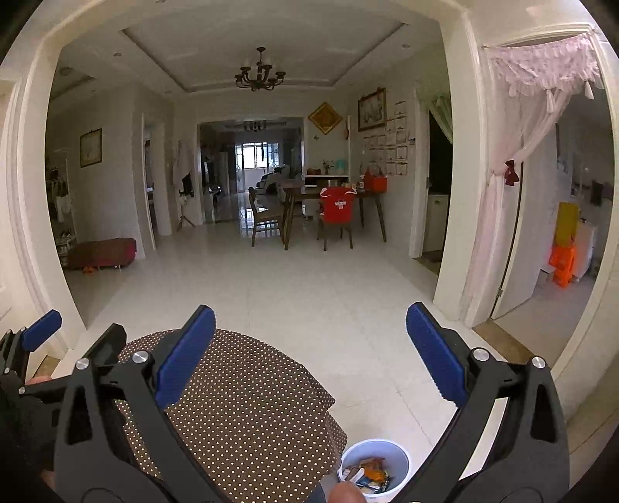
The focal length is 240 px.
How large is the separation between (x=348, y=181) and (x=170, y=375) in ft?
16.252

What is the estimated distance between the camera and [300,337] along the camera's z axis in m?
1.627

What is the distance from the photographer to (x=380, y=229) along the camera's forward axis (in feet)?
12.101

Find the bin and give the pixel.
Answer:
(402, 455)

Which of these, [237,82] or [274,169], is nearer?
[237,82]

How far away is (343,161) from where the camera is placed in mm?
4781

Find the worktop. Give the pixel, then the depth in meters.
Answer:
(247, 387), 0.398 meters

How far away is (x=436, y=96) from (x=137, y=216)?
13.566 feet

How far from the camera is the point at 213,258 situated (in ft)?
9.881

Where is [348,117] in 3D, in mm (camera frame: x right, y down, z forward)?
(782, -2596, 4461)

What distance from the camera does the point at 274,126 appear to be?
4881 millimetres

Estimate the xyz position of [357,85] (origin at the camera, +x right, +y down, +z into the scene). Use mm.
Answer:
(901, -3008, 3824)

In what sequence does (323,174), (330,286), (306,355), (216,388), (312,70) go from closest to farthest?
(216,388) < (306,355) < (330,286) < (312,70) < (323,174)

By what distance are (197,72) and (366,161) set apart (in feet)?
11.066

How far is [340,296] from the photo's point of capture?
2163 millimetres

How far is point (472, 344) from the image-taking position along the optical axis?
1.369 meters

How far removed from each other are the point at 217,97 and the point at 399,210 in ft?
13.451

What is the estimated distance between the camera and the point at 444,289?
70.27 inches

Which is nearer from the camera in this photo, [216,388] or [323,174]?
[216,388]
